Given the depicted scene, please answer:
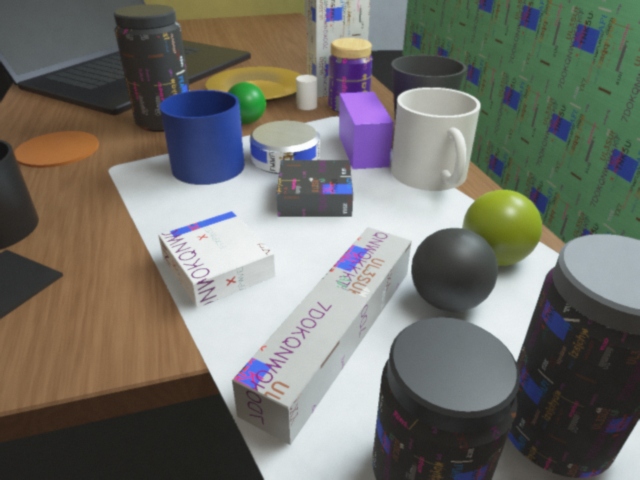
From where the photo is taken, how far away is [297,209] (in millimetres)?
519

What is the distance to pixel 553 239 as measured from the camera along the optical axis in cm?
49.4

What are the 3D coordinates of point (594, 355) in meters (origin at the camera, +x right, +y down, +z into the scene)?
(0.130, 0.055, 0.240)

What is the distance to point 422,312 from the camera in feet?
1.35

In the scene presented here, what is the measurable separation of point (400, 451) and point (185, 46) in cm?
94.1

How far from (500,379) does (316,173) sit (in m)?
0.35

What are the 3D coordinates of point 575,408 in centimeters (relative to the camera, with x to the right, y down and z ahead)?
(13.2, 8.7, 26.2)

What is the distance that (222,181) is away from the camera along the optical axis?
1.911 ft

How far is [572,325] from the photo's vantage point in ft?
0.80

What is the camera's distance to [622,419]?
0.854ft

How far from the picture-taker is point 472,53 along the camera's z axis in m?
1.12

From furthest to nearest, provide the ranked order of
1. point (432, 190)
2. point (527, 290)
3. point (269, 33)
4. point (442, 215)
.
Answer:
1. point (269, 33)
2. point (432, 190)
3. point (442, 215)
4. point (527, 290)

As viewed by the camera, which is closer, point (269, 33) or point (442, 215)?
point (442, 215)

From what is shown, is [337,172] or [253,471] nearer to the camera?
[337,172]

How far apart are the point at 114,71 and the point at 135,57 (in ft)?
0.90

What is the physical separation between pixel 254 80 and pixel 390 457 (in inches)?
28.57

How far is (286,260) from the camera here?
1.528 feet

